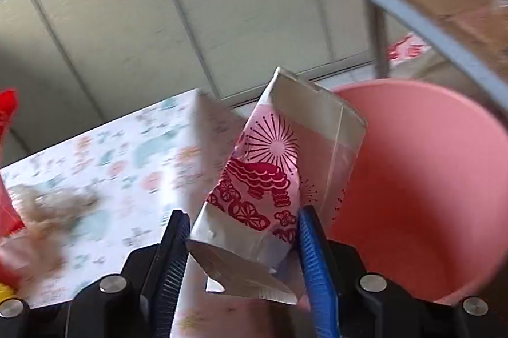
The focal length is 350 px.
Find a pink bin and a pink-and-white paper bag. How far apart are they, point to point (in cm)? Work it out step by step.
Pink bin: pixel (433, 213), depth ≈ 35.2 cm
Pink-and-white paper bag: pixel (293, 156), depth ≈ 12.9 cm
Gap in the image plane ≈ 21.6 cm
Depth gap = 35.2 - 12.9 = 22.3 cm
Distance = √(gap in the image plane² + depth gap²) = √(21.6² + 22.3²) = 31.0 cm
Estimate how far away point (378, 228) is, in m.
0.409
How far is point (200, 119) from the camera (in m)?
0.370
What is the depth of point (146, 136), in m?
0.379
